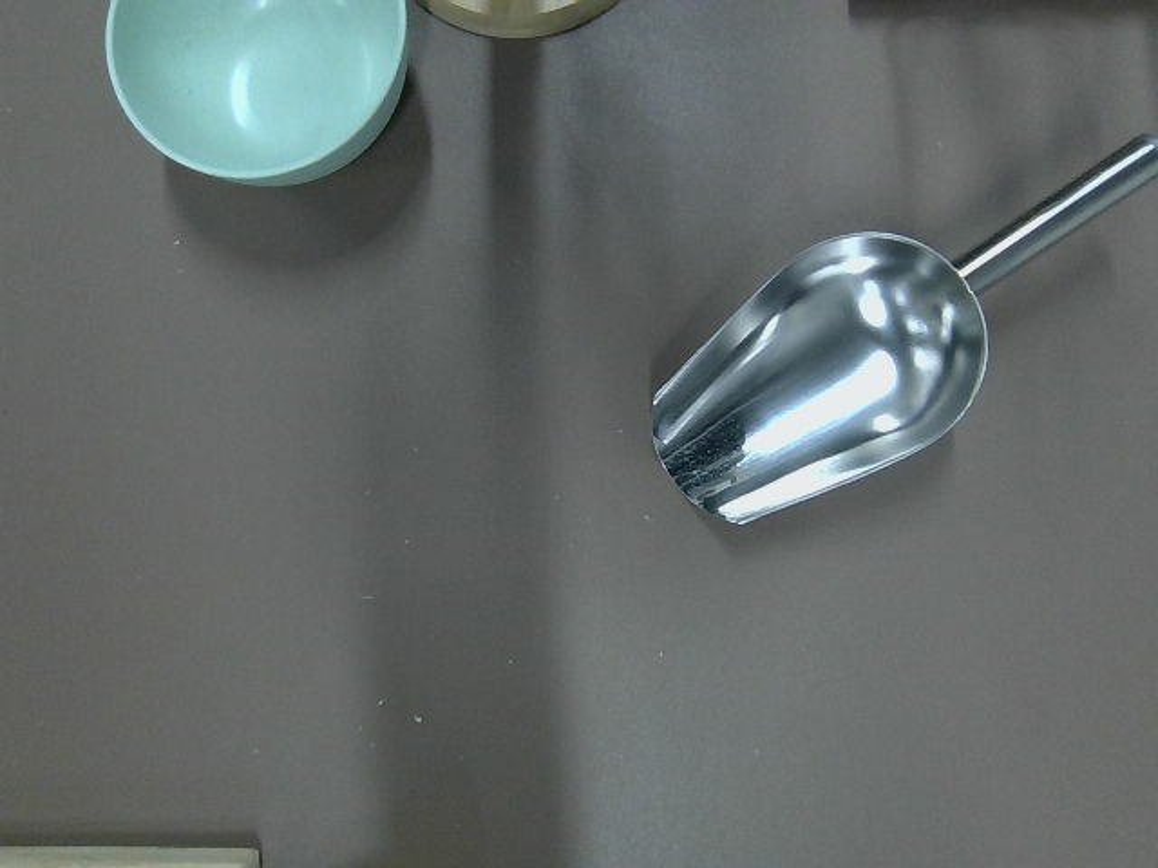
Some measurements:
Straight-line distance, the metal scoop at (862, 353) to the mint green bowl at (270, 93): 31.2 centimetres.
